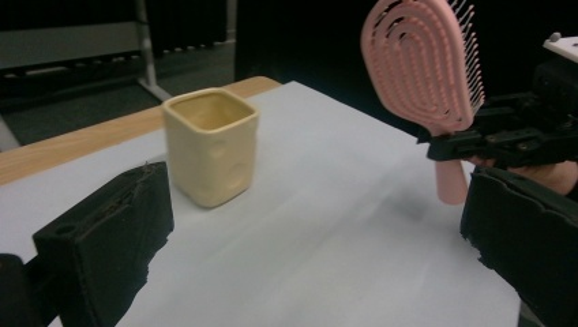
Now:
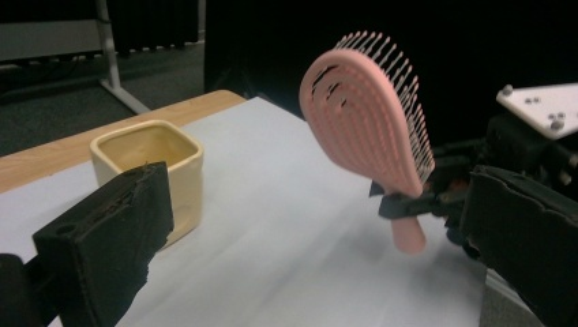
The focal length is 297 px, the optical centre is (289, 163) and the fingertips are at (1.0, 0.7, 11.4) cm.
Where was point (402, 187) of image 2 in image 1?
[452, 121]
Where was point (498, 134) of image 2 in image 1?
[544, 80]
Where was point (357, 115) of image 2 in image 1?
[416, 47]
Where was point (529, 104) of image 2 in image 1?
[576, 47]
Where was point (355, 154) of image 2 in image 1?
[408, 93]
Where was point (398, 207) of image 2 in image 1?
[446, 148]
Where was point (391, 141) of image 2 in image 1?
[448, 65]
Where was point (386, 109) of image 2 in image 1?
[445, 32]
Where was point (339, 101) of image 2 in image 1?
[399, 36]
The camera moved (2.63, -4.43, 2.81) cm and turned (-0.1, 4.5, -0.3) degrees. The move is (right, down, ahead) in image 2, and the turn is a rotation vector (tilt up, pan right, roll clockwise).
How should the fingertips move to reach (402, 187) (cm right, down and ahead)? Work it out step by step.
Same point in image 1: (452, 121)
Lens distortion: small
Corrected for the turn = (452, 121) rotated by (0.1, -4.5, 0.3) degrees = (423, 123)
Parallax in y = 123 - 187 = -64 px
Pixels from centre = 123 - 163 = -40 px
Depth = (focal length × move down - pixels from centre × move ahead) / parallax = (297 × (-4.43) - (-40) × 2.81) / (-64) = (-1315.71 - (-112.4)) / (-64) = -1203.31 / (-64) = 18.8 cm
Right of the camera = (x - centre x) × depth / focal length = (402 - 289) × 18.8 / 297 = 7.2 cm
Down from the camera = (y - centre y) × depth / focal length = (187 - 163) × 18.8 / 297 = 1.5 cm
Offset = (right, down, depth) - fingertips = (7.2, 1.5, 18.8) - (1.0, 0.7, 11.4) = (6.2, 0.8, 7.4) cm
Is that point where the fingertips would close? no
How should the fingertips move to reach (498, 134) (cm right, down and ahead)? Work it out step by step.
Same point in image 1: (544, 80)
Lens distortion: small
Corrected for the turn = (544, 80) rotated by (0.1, -4.5, 0.3) degrees = (506, 86)
Parallax in y = 86 - 134 = -48 px
Pixels from centre = 86 - 163 = -77 px
Depth = (focal length × move down - pixels from centre × move ahead) / parallax = (297 × (-4.43) - (-77) × 2.81) / (-48) = (-1315.71 - (-216.37)) / (-48) = -1099.34 / (-48) = 22.9 cm
Right of the camera ≈ 16.3 cm
Down from the camera ≈ -2.3 cm
Offset = (right, down, depth) - fingertips = (16.3, -2.3, 22.9) - (1.0, 0.7, 11.4) = (15.3, -3.0, 11.5) cm
Is that point where the fingertips would close? no
